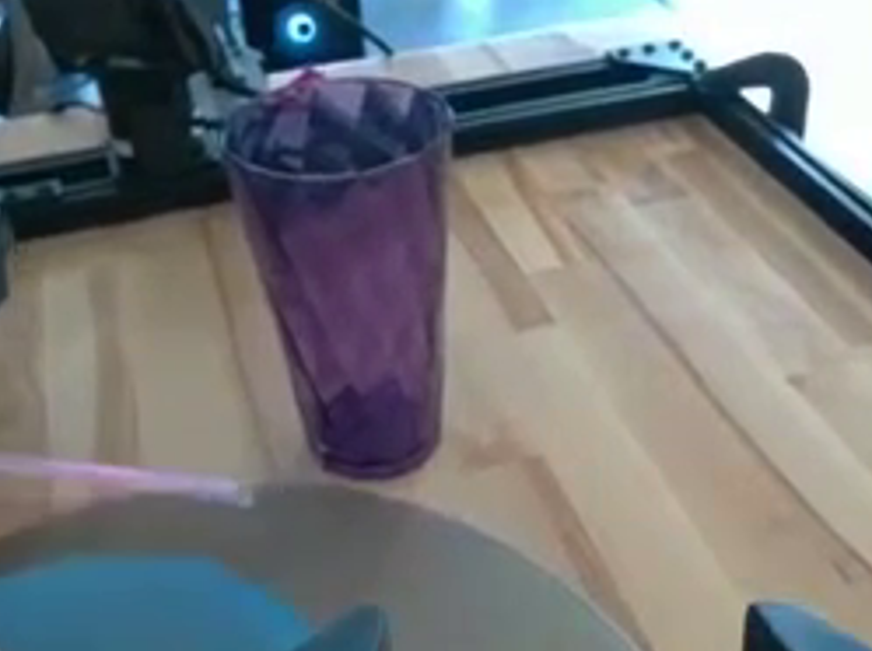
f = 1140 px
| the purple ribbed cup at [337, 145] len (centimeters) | 16.6 |
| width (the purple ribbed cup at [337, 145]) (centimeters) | 7.2 |
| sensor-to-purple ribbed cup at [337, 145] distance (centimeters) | 47.0 |
